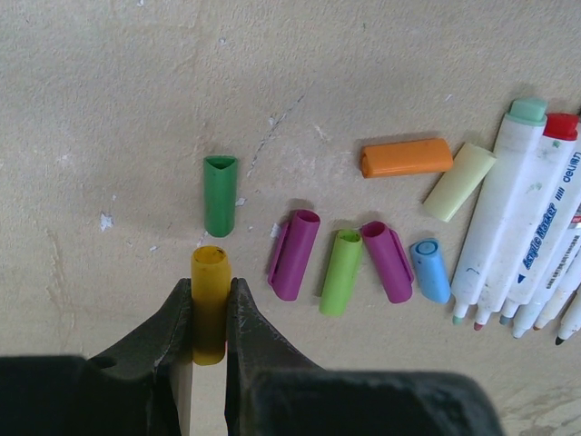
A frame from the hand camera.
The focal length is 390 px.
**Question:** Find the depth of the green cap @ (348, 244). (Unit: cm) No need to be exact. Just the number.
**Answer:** 16

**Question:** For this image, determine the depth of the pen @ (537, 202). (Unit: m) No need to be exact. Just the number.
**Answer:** 0.15

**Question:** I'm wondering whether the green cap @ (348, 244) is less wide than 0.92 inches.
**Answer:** Yep

